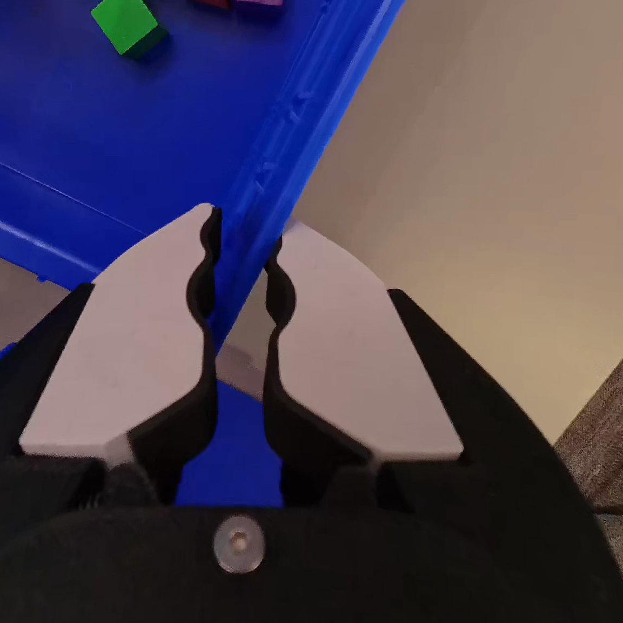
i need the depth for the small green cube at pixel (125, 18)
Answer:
14.6 centimeters
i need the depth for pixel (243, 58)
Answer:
17.4 centimeters
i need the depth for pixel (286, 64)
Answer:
17.7 centimeters
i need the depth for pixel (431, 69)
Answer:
19.1 centimeters
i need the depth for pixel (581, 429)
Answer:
136.6 centimeters
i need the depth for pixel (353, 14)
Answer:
11.2 centimeters
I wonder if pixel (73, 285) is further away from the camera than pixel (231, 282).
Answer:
yes
